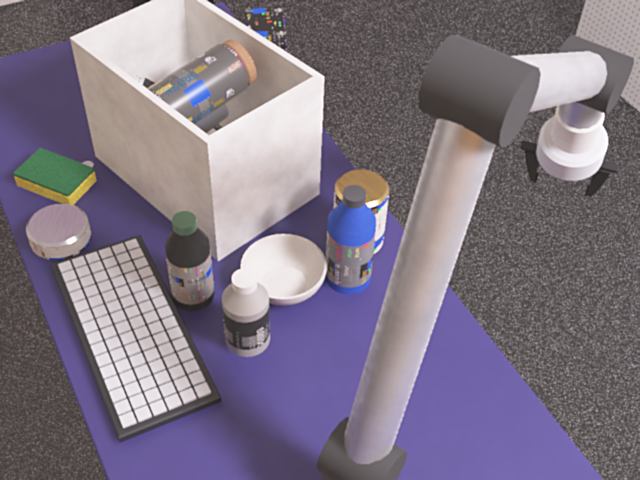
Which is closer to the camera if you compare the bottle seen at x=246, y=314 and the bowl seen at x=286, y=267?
the bottle

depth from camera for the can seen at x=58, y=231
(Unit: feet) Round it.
4 feet

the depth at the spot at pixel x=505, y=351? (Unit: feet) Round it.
7 feet

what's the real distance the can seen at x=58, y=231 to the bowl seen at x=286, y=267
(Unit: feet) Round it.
1 foot

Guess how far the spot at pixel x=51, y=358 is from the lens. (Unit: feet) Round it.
7 feet

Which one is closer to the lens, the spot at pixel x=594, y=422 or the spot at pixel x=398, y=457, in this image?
the spot at pixel x=398, y=457

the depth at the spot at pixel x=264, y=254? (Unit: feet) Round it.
4 feet

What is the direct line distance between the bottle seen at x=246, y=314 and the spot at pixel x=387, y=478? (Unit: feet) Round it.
1 foot

